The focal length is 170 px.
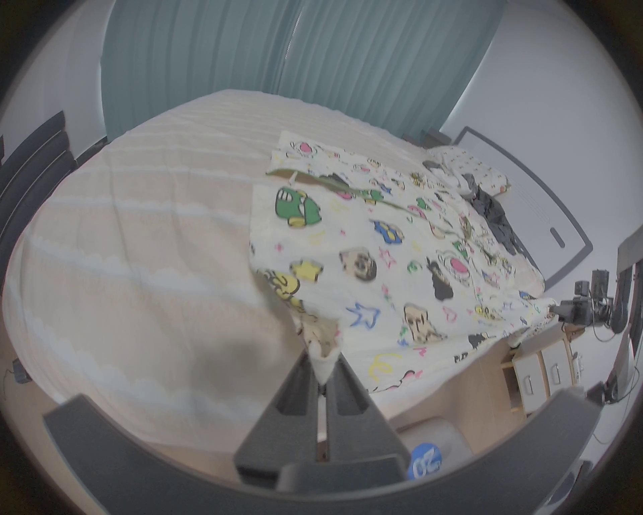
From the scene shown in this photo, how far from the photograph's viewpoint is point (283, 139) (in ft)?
1.004

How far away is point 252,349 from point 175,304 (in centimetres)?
6.2

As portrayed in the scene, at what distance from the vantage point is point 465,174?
0.600 meters

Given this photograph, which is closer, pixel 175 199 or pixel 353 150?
pixel 175 199

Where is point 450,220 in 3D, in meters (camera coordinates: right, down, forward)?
(0.317, -0.090, 0.355)

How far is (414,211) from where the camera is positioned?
29.4 cm

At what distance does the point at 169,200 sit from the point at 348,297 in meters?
0.202

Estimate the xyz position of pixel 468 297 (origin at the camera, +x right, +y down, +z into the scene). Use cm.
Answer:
(19.1, 5.2, 17.9)

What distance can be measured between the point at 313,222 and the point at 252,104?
729 mm

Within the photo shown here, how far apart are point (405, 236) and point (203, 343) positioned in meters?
0.243

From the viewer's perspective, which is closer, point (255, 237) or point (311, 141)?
point (255, 237)

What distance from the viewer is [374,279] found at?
143 mm

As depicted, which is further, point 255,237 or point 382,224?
point 382,224

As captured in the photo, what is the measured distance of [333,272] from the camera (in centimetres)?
13.2

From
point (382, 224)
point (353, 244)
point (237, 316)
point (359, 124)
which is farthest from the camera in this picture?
point (359, 124)

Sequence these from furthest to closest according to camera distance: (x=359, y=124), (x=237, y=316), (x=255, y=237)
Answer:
(x=359, y=124), (x=255, y=237), (x=237, y=316)

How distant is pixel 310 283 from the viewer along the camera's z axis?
0.117 metres

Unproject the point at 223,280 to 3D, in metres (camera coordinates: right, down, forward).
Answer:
(-0.071, 0.017, 0.117)

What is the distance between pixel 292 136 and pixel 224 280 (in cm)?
33.7

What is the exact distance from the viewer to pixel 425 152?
1.155m

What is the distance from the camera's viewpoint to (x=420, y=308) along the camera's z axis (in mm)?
143

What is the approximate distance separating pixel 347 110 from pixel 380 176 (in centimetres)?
137.3

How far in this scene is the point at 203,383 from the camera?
78mm
